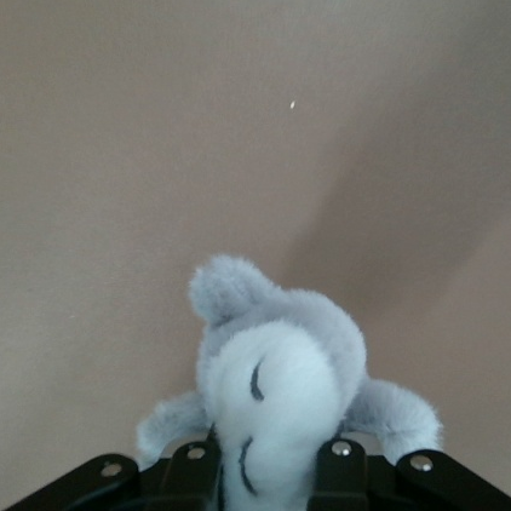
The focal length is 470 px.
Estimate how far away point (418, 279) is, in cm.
27.6
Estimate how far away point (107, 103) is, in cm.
25.3
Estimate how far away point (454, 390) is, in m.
0.291
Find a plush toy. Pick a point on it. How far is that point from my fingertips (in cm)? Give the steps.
Where the fingertips would meet: pixel (279, 412), depth ~ 16.4 cm
Plush toy: pixel (285, 384), depth ~ 11.9 cm
Ahead = object depth - fingertip depth = 11.9 - 16.4 = -4.5 cm
Right of the fingertips ~ 0.4 cm
Down from the fingertips ~ -2.4 cm
Total distance = sqrt(ahead**2 + right**2 + down**2) = sqrt((-4.5)**2 + 0.4**2 + (-2.4)**2) = 5.1 cm
